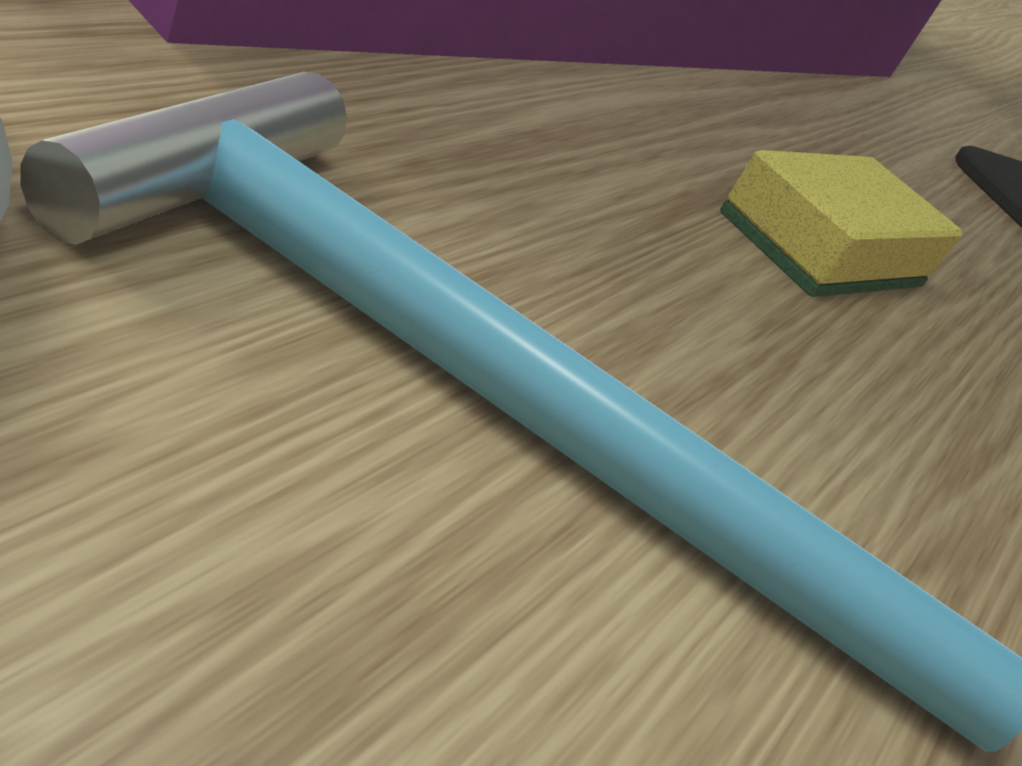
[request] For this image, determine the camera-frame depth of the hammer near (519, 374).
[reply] 289 mm.
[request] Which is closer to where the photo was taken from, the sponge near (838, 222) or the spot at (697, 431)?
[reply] The spot at (697, 431).
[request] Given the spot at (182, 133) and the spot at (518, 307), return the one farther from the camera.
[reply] The spot at (518, 307).
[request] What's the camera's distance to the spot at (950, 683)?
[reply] 268 mm.
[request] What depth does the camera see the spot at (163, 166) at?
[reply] 290 mm.
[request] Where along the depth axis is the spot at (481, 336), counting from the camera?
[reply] 292 mm.
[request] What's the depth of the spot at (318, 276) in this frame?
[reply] 308 mm.
